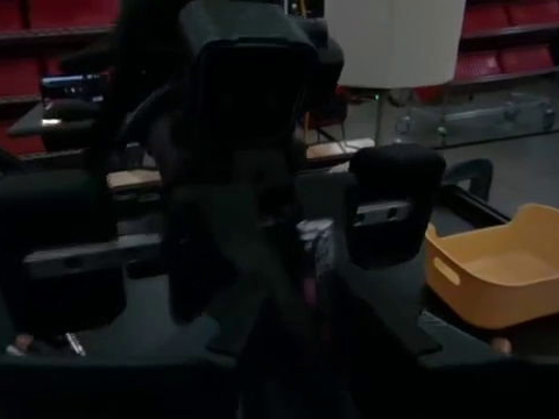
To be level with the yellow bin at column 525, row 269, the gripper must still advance 246 mm.
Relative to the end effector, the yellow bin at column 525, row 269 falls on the right.
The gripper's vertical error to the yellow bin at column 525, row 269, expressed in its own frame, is 136 mm down.
